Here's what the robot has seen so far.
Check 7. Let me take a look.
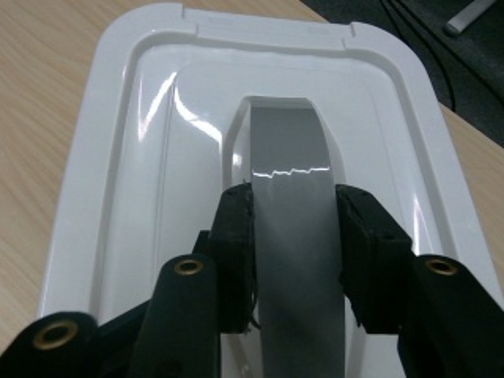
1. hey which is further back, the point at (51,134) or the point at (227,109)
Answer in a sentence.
When the point at (51,134) and the point at (227,109) are compared by camera distance, the farther is the point at (51,134).
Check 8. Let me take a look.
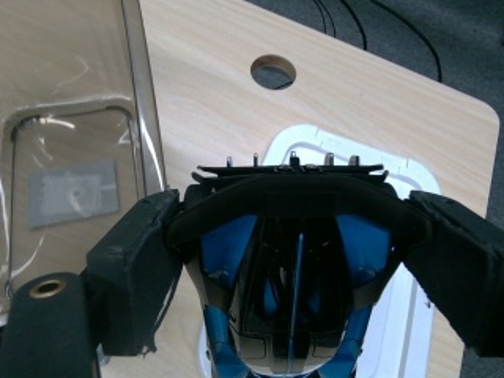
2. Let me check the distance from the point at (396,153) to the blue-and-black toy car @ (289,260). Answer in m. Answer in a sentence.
A string stretched from the point at (396,153) to the blue-and-black toy car @ (289,260) would measure 0.288 m.
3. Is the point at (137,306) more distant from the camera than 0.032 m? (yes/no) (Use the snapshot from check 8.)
yes
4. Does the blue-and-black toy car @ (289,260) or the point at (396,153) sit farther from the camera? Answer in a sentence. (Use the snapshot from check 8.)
Of the blue-and-black toy car @ (289,260) and the point at (396,153), the one sitting further away is the point at (396,153).
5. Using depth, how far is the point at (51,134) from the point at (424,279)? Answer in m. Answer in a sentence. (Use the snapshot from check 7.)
Taking depth into account, the point at (51,134) and the point at (424,279) are 0.295 m apart.
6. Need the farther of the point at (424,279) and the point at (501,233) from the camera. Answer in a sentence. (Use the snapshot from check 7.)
Of the point at (424,279) and the point at (501,233), the one sitting further away is the point at (501,233).
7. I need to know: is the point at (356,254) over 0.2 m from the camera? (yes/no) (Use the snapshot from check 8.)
no
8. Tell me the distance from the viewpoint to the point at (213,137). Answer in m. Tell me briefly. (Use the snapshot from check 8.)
The point at (213,137) sits 0.326 m from the camera.
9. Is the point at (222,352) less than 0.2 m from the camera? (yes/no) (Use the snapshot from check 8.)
yes
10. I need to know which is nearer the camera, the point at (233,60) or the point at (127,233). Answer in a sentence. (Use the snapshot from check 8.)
Looking at the point at (233,60) and the point at (127,233), the camera sits closer to the point at (127,233).
